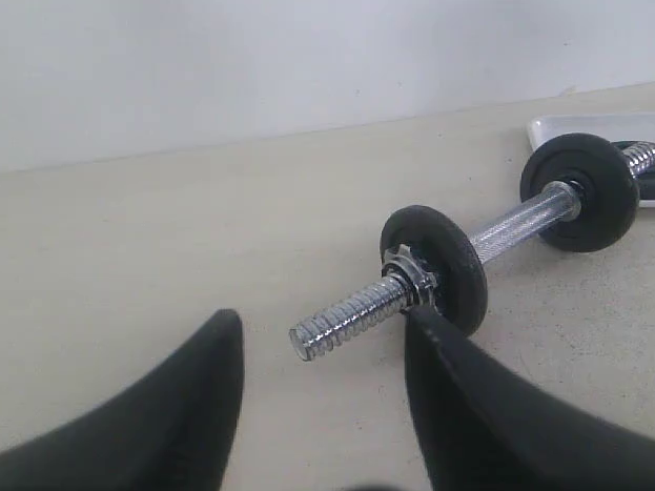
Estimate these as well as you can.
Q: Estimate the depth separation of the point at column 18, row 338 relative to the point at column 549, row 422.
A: Around 31cm
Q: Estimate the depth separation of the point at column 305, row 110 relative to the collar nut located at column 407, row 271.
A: Around 29cm
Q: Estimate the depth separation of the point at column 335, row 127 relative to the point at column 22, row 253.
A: Around 15cm
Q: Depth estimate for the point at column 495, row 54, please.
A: Around 59cm
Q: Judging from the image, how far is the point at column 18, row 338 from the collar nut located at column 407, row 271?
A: Around 29cm
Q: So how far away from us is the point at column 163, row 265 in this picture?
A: Around 43cm
